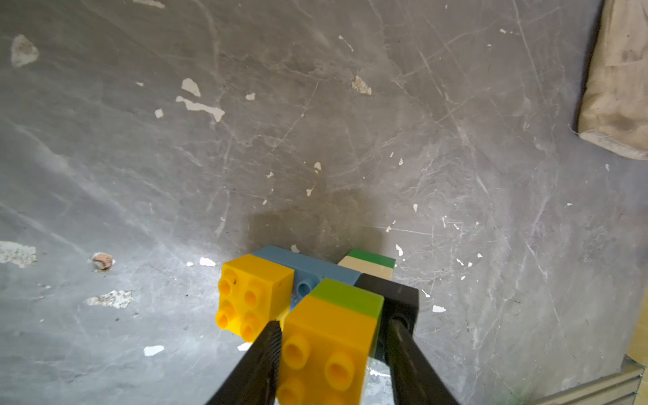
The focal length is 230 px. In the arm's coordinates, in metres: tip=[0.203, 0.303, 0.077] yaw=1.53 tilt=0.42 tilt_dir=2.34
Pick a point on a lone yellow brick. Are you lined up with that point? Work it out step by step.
Lone yellow brick: at (254, 291)
Going straight down, the gripper lands at: (333, 332)
Error right in the picture ≈ -0.032 m
Error up in the picture ≈ 0.010 m
Picture right, in the arm's axes = (cos(yaw), sin(yaw)) = (cos(1.53), sin(1.53)) = (0.041, 0.999)
Picture up, in the arm's axes = (-sin(yaw), cos(yaw)) = (-0.999, 0.041)
Move = error right × picture right + error up × picture up = -0.032 × (0.041, 0.999) + 0.010 × (-0.999, 0.041) = (-0.011, -0.032) m
Goal = tip + move = (0.203, 0.303) + (-0.011, -0.032) = (0.192, 0.271) m
Length of the move = √((-0.011)² + (-0.032)²) = 0.034 m
Lined up (within 0.02 m)? 0.034 ≥ 0.02, so no
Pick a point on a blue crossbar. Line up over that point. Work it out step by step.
Blue crossbar: at (308, 270)
Going straight down, the gripper lands at: (333, 332)
Error right in the picture ≈ -0.005 m
Error up in the picture ≈ 0.013 m
Picture right, in the arm's axes = (cos(yaw), sin(yaw)) = (cos(1.53), sin(1.53)) = (0.041, 0.999)
Picture up, in the arm's axes = (-sin(yaw), cos(yaw)) = (-0.999, 0.041)
Move = error right × picture right + error up × picture up = -0.005 × (0.041, 0.999) + 0.013 × (-0.999, 0.041) = (-0.013, -0.004) m
Goal = tip + move = (0.203, 0.303) + (-0.013, -0.004) = (0.190, 0.299) m
Length of the move = √((-0.013)² + (-0.004)²) = 0.014 m
Already lined up (within 0.02 m)? 0.014 < 0.02, so yes
